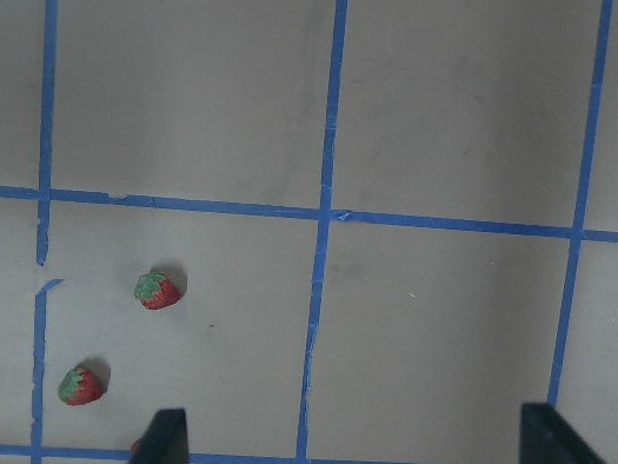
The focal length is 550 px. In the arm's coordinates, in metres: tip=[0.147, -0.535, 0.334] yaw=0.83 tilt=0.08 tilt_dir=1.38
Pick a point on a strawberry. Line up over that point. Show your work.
Strawberry: pixel (157, 291)
Going straight down, the gripper lands at: (300, 264)
Offset right in the image: about -0.122 m
Offset up in the image: about -0.014 m
Image right, in the arm's axes = (cos(yaw), sin(yaw)) = (cos(0.83), sin(0.83)) = (0.675, 0.738)
Image up, in the arm's axes = (-sin(yaw), cos(yaw)) = (-0.738, 0.675)
Move = offset right * image right + offset up * image up = -0.122 * (0.675, 0.738) + (-0.014) * (-0.738, 0.675) = (-0.072, -0.099) m
Target = tip + move = (0.147, -0.535) + (-0.072, -0.099) = (0.075, -0.634) m
Distance to move = sqrt((-0.072)^2 + (-0.099)^2) = 0.122 m
Lined up before moving (within 0.02 m)? 0.122 >= 0.02, so no
